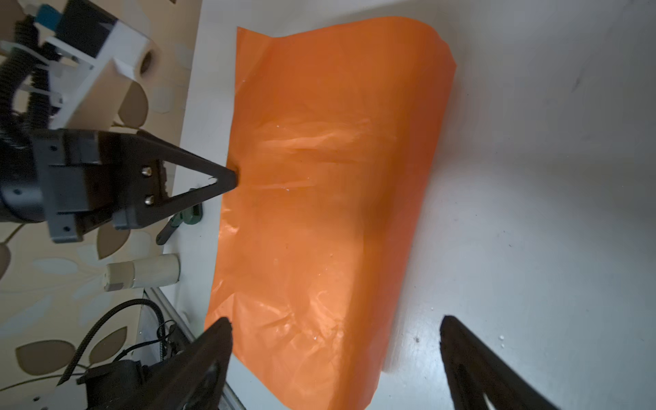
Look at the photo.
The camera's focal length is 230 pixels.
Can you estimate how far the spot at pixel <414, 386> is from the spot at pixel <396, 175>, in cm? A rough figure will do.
17 centimeters.
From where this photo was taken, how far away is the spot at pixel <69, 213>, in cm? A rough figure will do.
16 centimeters.
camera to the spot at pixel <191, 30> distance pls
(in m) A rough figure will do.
0.57 meters.
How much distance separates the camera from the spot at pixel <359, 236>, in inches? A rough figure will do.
6 inches.
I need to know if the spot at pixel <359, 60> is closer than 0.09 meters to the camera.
No.
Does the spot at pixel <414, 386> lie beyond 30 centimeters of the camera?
No.
